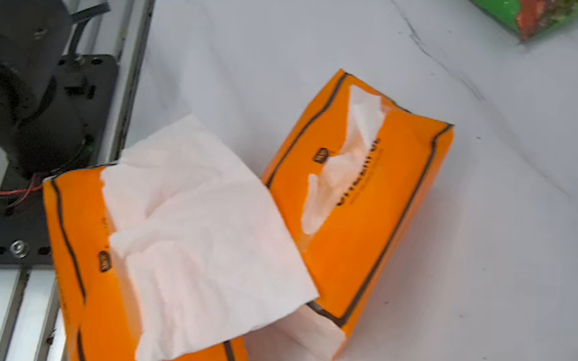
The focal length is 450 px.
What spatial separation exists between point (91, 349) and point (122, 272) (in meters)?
0.040

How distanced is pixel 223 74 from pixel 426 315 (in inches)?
10.66

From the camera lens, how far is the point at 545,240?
338mm

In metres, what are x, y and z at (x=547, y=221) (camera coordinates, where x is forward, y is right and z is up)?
(0.346, 0.197, -0.030)

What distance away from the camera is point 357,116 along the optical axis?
0.283 metres

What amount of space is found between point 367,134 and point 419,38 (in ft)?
0.718

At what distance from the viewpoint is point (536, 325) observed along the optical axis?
0.305m

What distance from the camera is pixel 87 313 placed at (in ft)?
0.790

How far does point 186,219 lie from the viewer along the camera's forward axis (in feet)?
0.843

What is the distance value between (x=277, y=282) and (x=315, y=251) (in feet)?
0.089

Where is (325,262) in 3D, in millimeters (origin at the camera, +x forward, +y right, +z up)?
(244, 20, -42)

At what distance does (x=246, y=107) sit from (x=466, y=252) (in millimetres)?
219

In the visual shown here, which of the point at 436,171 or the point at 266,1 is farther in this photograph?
the point at 266,1

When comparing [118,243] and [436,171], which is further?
[436,171]

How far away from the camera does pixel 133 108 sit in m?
0.416

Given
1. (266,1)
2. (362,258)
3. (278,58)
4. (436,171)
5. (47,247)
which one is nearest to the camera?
(362,258)

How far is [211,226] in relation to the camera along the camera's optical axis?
25.4cm

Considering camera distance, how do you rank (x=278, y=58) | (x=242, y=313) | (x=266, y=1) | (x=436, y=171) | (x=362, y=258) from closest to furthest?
(x=242, y=313) → (x=362, y=258) → (x=436, y=171) → (x=278, y=58) → (x=266, y=1)

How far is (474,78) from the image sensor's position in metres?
0.424

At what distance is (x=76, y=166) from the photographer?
1.224 feet

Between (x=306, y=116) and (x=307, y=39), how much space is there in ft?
0.550

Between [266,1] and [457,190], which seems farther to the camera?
[266,1]

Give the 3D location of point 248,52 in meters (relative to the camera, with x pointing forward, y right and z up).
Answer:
(0.451, -0.041, 0.115)
